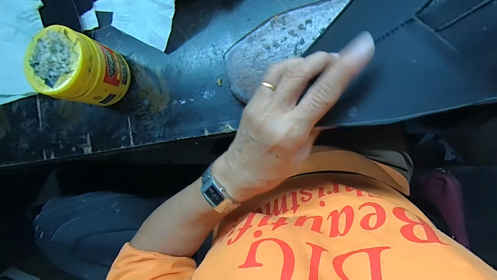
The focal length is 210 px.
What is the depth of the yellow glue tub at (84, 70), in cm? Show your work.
Opposite edges: (27, 48), (128, 89)
Actual span ≈ 16.0 cm
Span in pixels = sqrt((128 - 27)^2 + (89 - 48)^2) = 109 px
Depth = focal length * actual span / span in pixels = 210 * 16.0 / 109 = 30.8 cm
